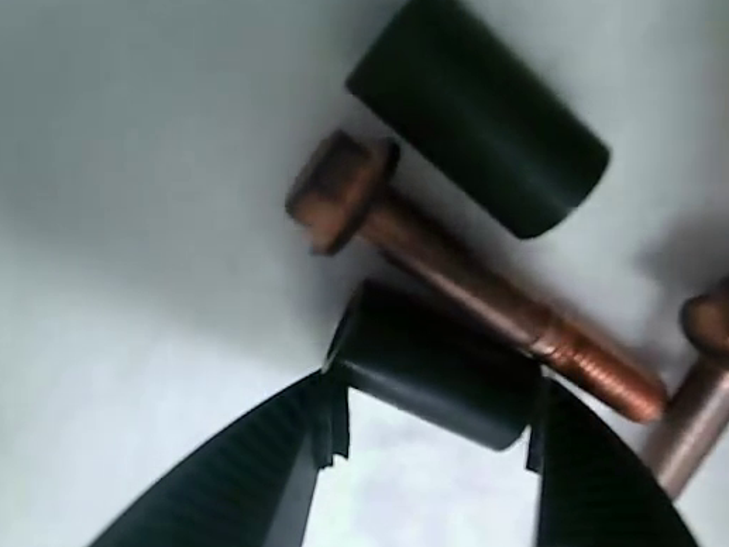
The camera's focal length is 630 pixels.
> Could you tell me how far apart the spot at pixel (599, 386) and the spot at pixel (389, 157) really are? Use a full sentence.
The distance separating the spot at pixel (599, 386) and the spot at pixel (389, 157) is roughly 2.4 inches.
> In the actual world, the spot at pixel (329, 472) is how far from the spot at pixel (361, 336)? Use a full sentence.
The 3D distance between the spot at pixel (329, 472) and the spot at pixel (361, 336) comes to 1.8 inches.
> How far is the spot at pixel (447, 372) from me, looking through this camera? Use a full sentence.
Seen from the camera, the spot at pixel (447, 372) lies at a depth of 4.6 inches.
